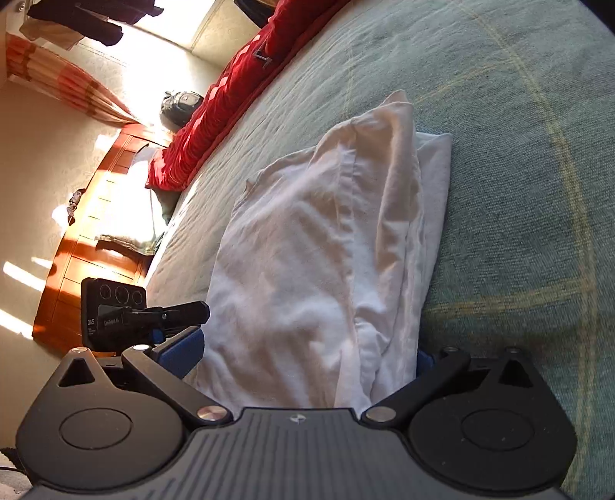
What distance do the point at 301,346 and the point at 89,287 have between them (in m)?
0.265

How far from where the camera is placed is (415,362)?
0.102m

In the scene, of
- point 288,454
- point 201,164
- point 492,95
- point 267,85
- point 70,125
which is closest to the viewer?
point 288,454

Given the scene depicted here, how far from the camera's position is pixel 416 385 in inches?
2.70

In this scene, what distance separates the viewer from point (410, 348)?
0.104 meters

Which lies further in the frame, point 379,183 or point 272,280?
point 272,280

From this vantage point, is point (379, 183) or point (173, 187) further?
point (173, 187)

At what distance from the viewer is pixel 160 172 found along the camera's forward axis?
132.4 cm

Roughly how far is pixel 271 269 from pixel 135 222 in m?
1.396

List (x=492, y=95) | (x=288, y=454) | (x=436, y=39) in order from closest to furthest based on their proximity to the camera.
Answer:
(x=288, y=454) → (x=492, y=95) → (x=436, y=39)

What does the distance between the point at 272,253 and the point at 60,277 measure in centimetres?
154.4

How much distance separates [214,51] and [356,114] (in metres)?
2.753

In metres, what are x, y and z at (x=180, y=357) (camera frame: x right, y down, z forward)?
(-0.050, 0.040, 0.110)

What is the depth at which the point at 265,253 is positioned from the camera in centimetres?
21.6

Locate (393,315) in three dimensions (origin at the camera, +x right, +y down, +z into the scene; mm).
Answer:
(39, 21, 113)

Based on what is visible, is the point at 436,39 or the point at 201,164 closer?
the point at 436,39

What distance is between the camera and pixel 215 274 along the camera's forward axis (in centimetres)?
28.8

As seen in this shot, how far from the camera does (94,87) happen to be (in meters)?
1.240

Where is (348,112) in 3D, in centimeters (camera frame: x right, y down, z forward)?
(4.7, -14.0, 23.6)

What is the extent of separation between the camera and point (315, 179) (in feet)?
0.608

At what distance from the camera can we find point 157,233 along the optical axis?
4.383ft

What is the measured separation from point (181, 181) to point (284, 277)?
49.76 inches

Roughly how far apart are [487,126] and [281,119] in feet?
1.181
